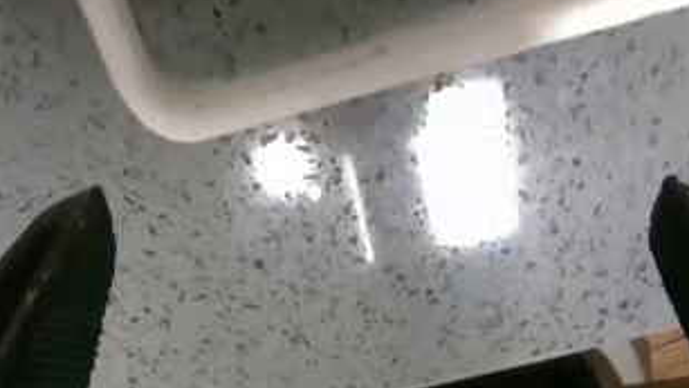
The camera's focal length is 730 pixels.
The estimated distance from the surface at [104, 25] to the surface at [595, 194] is 144 millimetres.
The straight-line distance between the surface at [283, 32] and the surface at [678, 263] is 118 millimetres.
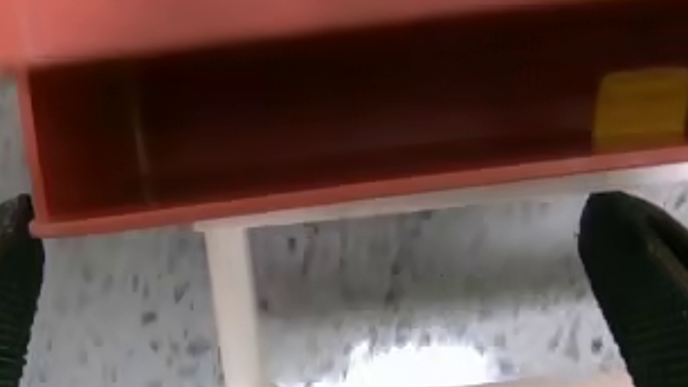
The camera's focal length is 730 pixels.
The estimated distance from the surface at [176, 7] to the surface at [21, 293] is 47 millimetres.
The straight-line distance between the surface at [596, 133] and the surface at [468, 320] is 51 millimetres.
